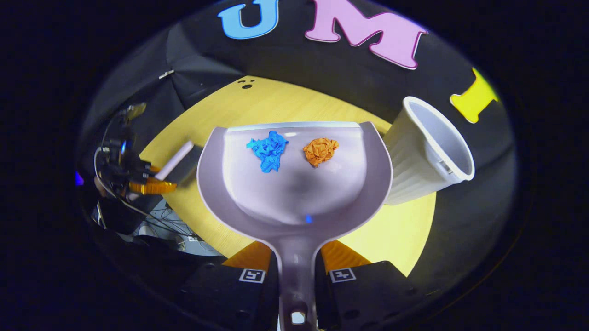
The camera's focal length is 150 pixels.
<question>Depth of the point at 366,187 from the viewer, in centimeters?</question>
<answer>13.7</answer>
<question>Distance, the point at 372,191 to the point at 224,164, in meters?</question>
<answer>0.164</answer>
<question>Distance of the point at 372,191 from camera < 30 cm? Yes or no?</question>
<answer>Yes.</answer>
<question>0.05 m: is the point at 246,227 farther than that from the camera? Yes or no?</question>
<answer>Yes.</answer>
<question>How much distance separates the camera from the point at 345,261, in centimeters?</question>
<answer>7.3</answer>
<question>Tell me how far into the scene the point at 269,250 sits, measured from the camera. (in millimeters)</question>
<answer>93</answer>
